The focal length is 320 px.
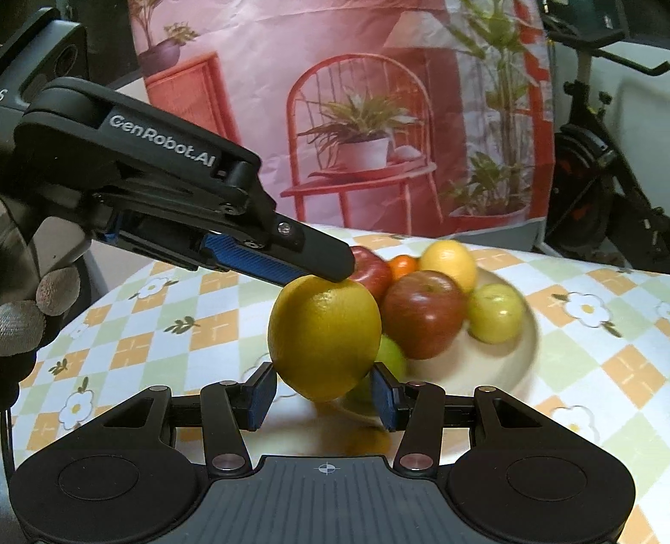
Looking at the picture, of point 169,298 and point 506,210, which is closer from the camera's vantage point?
point 169,298

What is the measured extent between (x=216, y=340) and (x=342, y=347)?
218 mm

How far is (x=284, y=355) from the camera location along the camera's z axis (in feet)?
0.425

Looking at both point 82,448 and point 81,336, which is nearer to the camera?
point 82,448

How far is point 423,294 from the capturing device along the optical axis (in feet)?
0.699

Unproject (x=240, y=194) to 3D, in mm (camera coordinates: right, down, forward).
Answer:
(-27, -23, 88)

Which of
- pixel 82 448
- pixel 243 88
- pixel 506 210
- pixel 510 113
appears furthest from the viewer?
pixel 506 210

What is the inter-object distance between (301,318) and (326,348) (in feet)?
0.052

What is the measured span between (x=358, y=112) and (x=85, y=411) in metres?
0.854

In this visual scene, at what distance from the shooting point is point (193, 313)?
0.351 metres

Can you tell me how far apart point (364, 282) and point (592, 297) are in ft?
0.806

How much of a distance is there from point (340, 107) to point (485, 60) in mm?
497

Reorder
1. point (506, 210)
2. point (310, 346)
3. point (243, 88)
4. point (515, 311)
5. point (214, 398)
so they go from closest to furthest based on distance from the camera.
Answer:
point (214, 398), point (310, 346), point (515, 311), point (243, 88), point (506, 210)

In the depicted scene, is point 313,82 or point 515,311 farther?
point 313,82

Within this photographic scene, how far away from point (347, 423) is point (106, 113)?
21.5 cm

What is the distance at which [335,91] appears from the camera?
742 millimetres

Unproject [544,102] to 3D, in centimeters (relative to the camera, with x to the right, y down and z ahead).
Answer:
(72.4, -59.8, 80.8)

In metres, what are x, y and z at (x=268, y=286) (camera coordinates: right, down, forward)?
(-0.079, 0.017, 0.376)

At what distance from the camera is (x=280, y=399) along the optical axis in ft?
0.748

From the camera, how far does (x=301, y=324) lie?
12.5 centimetres

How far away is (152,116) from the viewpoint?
7.0 centimetres

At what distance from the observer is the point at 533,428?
60mm

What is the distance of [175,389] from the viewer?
9.80 inches
